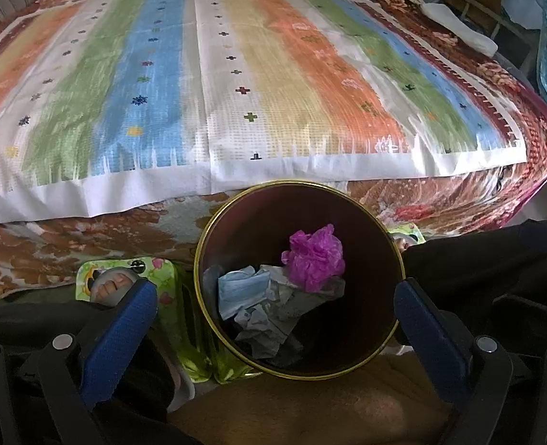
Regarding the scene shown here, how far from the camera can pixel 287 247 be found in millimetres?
479

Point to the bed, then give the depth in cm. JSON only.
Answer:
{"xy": [212, 76], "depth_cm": 39.8}

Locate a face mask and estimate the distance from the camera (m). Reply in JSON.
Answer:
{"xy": [239, 289], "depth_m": 0.422}

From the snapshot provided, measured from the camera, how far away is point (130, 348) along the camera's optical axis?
86 mm

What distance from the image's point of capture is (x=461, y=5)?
32.99 inches

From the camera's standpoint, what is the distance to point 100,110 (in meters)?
0.33

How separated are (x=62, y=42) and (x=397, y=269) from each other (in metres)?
0.79

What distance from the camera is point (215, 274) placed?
401 mm

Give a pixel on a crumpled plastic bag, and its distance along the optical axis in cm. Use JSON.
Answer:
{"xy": [314, 253], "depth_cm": 39.9}

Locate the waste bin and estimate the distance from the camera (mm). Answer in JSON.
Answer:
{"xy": [300, 282], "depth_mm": 407}

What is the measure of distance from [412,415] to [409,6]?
1.42 metres

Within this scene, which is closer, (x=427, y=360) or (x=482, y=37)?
(x=427, y=360)

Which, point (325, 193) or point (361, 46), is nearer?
point (325, 193)

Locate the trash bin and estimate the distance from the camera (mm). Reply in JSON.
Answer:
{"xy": [371, 268], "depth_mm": 393}

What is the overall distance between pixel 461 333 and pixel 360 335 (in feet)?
1.02

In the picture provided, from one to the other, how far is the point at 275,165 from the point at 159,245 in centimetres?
22.8

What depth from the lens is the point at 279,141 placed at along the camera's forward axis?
1.164ft

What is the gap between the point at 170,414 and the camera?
0.30m

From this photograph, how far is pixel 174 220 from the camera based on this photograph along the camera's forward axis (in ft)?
1.26

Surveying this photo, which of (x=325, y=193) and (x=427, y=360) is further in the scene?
(x=325, y=193)

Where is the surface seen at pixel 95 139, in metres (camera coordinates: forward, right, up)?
(0.303, -0.219, 0.098)

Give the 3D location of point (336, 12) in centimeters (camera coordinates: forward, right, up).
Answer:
(72.5, 19.6, 64.5)
